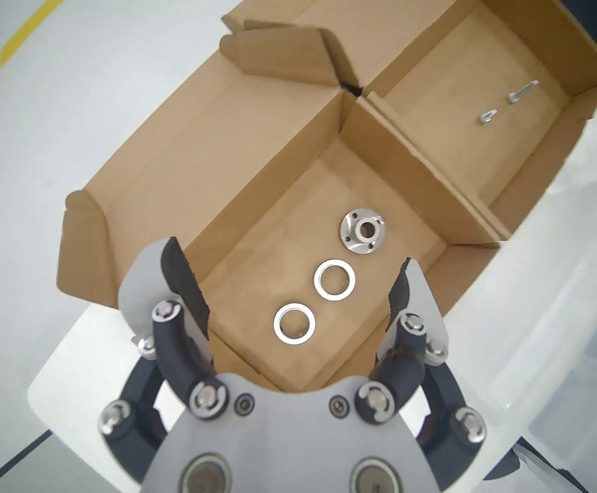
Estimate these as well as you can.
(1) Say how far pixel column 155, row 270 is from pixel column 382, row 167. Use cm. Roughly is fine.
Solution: Close to 26 cm.
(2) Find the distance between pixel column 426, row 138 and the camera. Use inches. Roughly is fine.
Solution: Roughly 11 in from the viewpoint.
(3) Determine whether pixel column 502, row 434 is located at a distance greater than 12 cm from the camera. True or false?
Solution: True
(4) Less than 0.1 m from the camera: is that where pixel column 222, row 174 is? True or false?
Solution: False
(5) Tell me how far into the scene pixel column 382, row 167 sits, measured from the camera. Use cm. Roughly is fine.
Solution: Around 26 cm.
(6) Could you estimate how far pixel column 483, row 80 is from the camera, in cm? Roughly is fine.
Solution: Pixel column 483, row 80 sits about 28 cm away.
